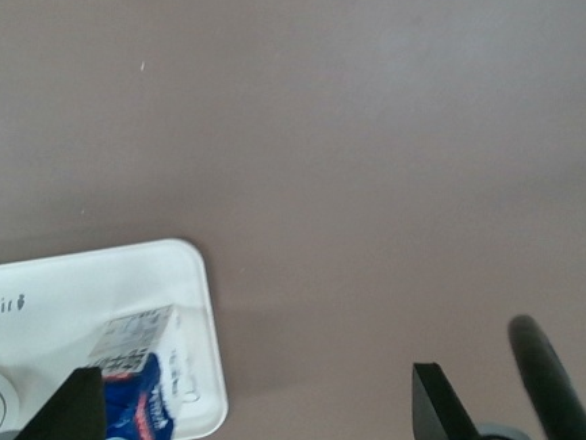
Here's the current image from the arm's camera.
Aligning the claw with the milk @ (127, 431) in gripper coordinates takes 4.1 in left and 5.5 in down.
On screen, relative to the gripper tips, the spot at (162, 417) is lower.
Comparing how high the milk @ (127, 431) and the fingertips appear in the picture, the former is lower.
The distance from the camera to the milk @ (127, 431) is 14.6 in.
